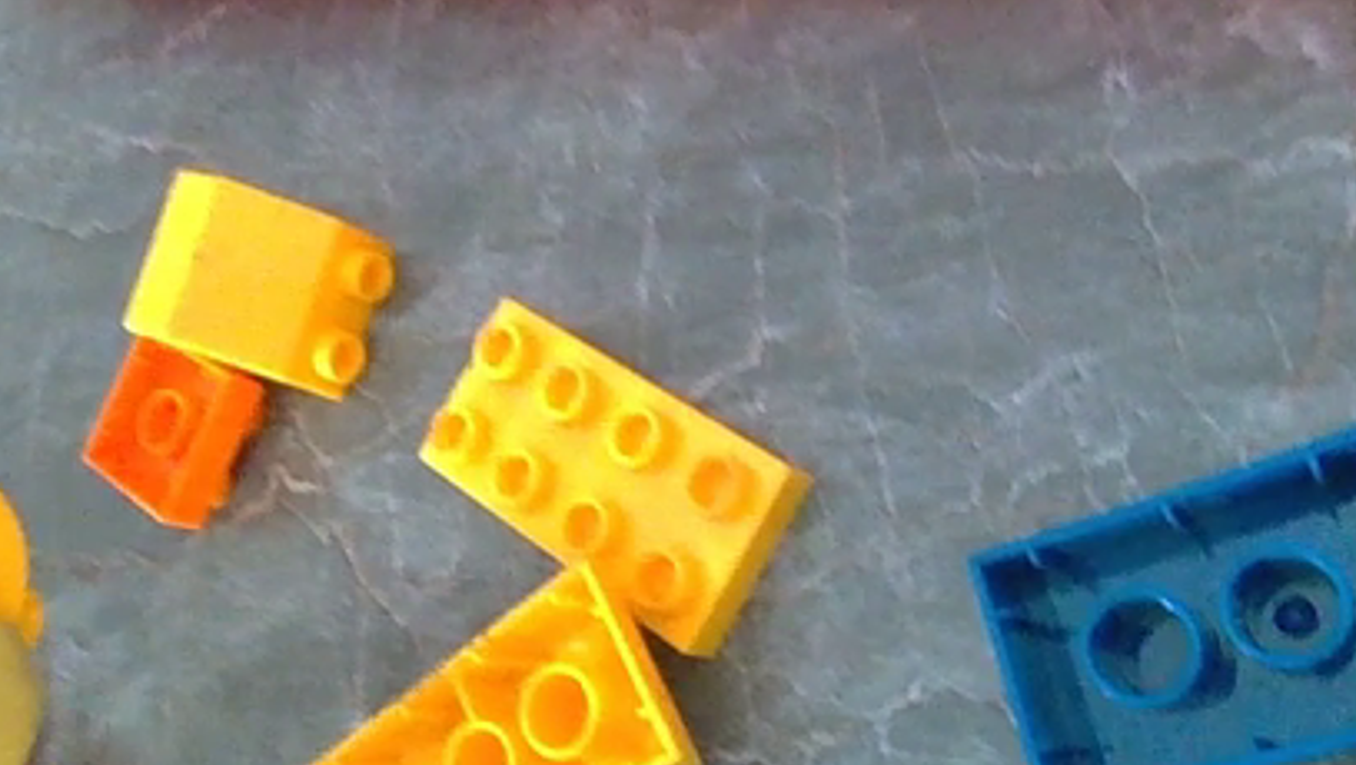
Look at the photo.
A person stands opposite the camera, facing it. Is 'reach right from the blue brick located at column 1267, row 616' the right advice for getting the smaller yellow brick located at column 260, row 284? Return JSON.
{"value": "yes"}

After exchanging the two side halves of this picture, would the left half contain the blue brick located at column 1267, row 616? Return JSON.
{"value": "yes"}

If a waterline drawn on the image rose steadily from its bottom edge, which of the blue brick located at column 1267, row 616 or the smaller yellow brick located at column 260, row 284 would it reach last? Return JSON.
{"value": "the smaller yellow brick"}

